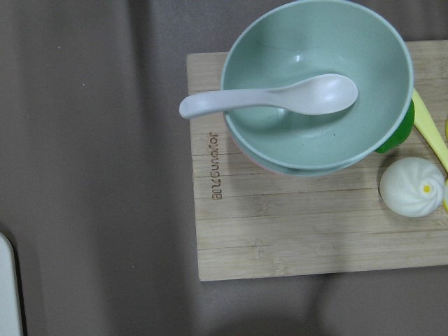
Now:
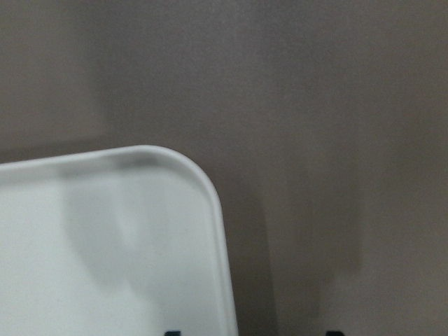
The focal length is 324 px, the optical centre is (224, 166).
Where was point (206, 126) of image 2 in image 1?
[12, 217]
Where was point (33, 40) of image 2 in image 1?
out of view
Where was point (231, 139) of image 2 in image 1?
[23, 223]
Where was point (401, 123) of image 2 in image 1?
[97, 217]
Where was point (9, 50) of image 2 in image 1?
out of view
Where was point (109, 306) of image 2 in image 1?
out of view
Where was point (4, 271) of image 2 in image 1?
out of view
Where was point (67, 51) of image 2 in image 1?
out of view
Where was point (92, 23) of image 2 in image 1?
out of view
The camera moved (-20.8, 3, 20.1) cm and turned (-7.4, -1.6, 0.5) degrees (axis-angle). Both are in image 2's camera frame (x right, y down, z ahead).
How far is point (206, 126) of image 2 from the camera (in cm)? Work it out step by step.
Match in image 1: (12, 217)
Lens distortion: small
With the camera's turn undone = (12, 217) rotated by (7.4, 1.6, -0.5) degrees = (27, 176)
Shift in x = 27 - 206 = -179 px
Pixels from centre = 27 - 224 = -197 px
Depth = (focal length * move right - pixels from centre * move ahead) / shift = (324 * (-20.8) - (-197) * 20.1) / (-179) = (-6739.2 - (-3959.7)) / (-179) = -2779.5 / (-179) = 15.5 cm
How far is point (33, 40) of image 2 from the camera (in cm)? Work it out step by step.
Match in image 1: out of view, so can't triangulate
Estimated depth: about 15.4 cm
